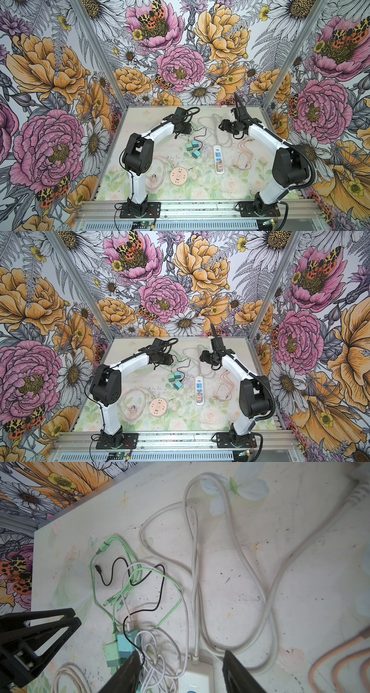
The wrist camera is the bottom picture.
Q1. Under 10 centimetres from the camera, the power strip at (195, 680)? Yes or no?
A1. no

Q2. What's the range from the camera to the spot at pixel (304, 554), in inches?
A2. I'd estimate 6.7 inches.

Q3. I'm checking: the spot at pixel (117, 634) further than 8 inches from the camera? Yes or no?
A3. yes

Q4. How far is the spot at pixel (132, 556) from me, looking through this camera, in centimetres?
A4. The depth is 29.0 centimetres.

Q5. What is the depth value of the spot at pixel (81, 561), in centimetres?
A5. It's about 38.5 centimetres away.

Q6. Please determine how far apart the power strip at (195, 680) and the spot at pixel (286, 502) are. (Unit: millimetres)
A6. approx 272 millimetres

